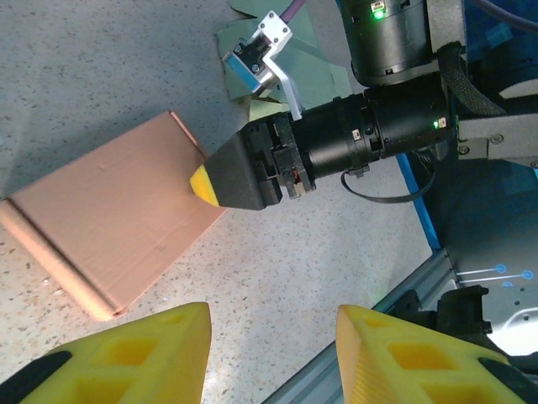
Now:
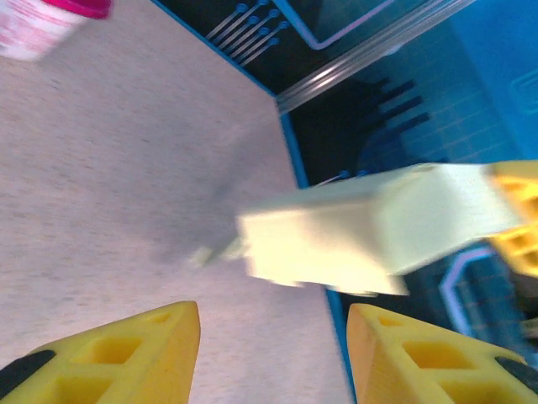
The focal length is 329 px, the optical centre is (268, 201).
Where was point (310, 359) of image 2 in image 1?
[389, 212]
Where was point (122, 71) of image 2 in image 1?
out of view
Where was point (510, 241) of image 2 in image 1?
out of view
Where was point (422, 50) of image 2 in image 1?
out of view
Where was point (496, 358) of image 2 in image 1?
on the gripper
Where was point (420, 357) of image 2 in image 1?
on the gripper
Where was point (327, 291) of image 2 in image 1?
[397, 153]
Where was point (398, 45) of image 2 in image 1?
out of view
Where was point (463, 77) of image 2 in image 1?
out of view
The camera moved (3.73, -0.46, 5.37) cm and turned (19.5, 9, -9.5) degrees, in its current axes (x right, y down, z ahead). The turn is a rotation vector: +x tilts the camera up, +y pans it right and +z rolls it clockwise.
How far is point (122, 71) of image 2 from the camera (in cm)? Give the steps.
Same point in image 1: out of view, so can't triangulate
Estimated depth ≈ 41.7 cm
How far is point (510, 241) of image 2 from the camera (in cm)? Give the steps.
Same point in image 1: out of view, so can't triangulate
Estimated depth ≈ 17.8 cm
